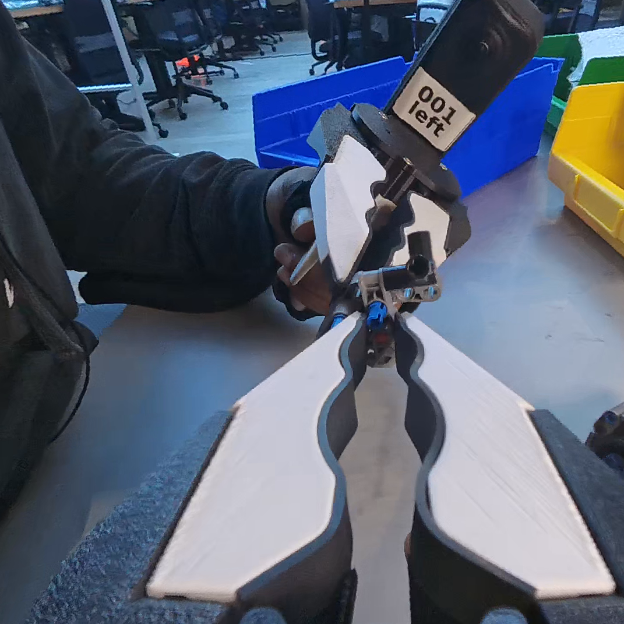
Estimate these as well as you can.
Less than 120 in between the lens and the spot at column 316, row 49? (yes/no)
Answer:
no
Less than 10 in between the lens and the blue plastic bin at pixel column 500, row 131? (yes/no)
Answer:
no
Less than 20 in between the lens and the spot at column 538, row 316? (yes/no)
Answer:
yes
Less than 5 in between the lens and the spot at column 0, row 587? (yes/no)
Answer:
no
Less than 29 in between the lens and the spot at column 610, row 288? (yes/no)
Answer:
yes
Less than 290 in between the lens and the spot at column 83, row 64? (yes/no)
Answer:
yes
